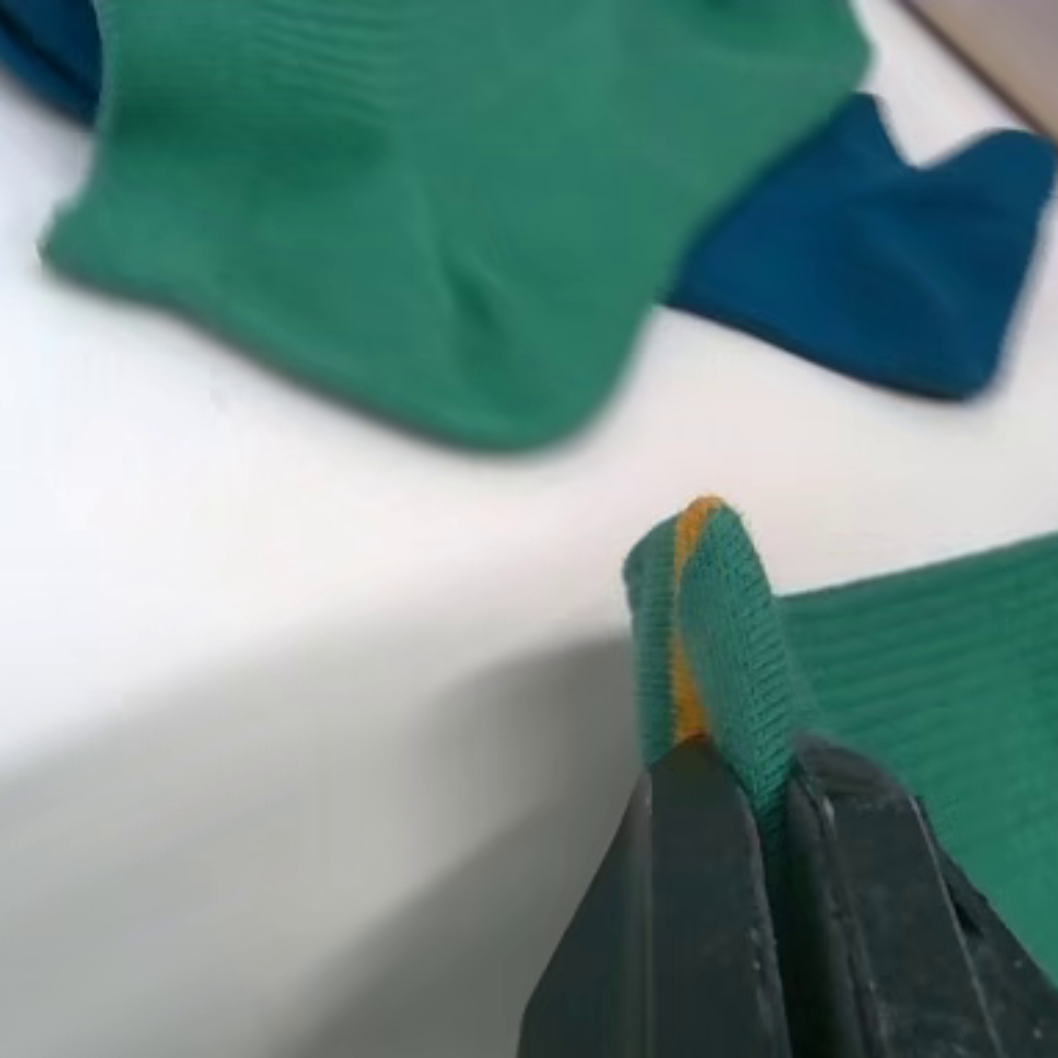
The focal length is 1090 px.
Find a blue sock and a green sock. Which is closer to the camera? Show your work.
Blue sock: pixel (877, 263), depth ~ 22.1 cm
Green sock: pixel (435, 205), depth ~ 17.7 cm
Compare the depths: 17.7 < 22.1
Closer: green sock
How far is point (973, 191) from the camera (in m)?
0.235
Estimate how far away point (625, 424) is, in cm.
19.0
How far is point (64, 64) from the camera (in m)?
0.147
